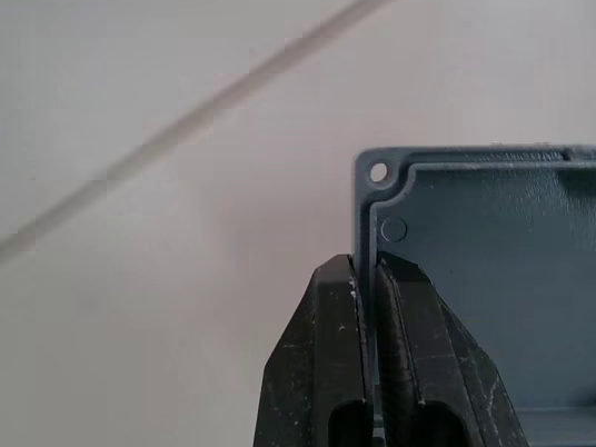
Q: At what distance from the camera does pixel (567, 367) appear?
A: Around 4.0 inches
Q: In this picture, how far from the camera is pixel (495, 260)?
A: Around 3.9 inches
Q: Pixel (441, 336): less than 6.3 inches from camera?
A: Yes
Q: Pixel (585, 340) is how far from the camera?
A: Around 4.0 inches
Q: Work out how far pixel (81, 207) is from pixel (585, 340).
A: Around 7.4 inches
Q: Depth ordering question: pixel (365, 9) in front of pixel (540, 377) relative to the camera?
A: No
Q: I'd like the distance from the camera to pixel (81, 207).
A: Around 7.5 inches
